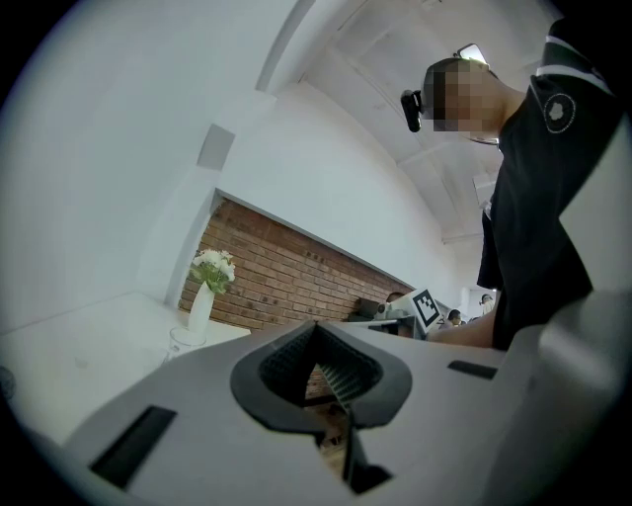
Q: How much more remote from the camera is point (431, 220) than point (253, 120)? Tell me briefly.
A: Close to 61.8 inches.
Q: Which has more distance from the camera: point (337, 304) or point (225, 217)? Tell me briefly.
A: point (337, 304)
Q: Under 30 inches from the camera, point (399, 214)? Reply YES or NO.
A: NO
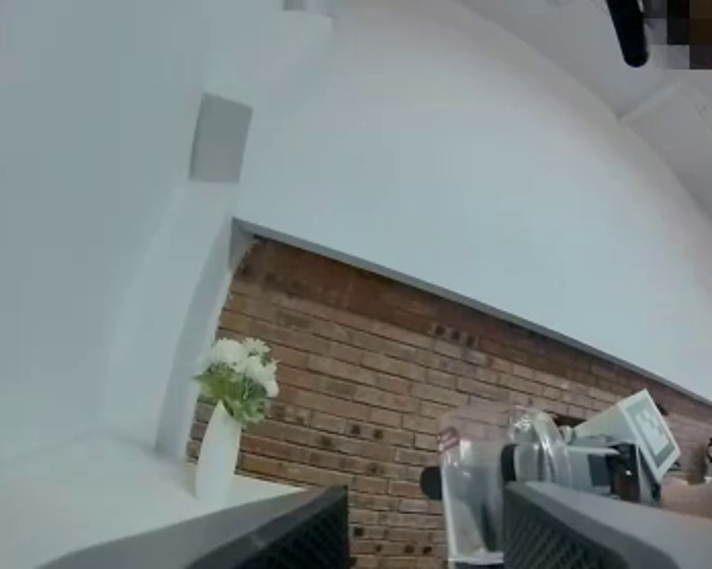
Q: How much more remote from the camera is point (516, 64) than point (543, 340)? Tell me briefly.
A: Close to 9.3 inches.
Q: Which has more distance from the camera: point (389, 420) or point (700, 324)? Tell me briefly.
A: point (700, 324)
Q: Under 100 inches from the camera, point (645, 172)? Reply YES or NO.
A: YES
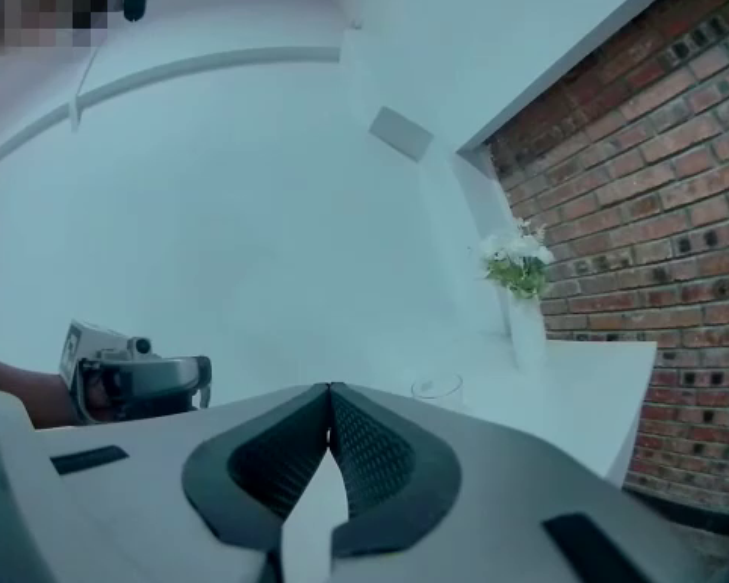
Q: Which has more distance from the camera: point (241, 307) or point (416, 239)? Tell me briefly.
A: point (416, 239)
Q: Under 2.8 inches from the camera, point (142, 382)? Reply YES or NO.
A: NO
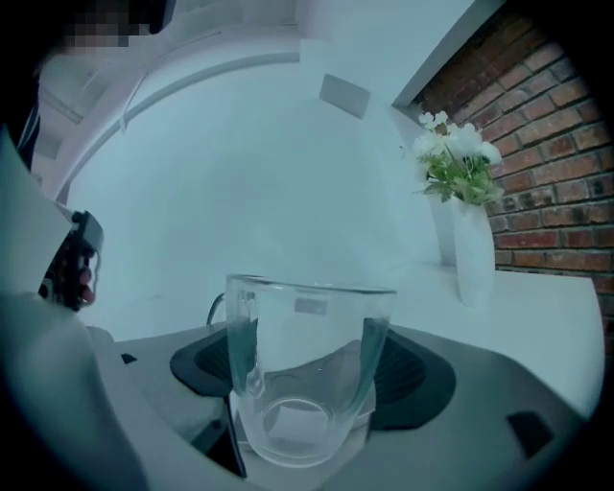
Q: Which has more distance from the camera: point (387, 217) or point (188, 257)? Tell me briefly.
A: point (387, 217)
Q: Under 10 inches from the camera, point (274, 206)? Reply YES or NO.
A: NO
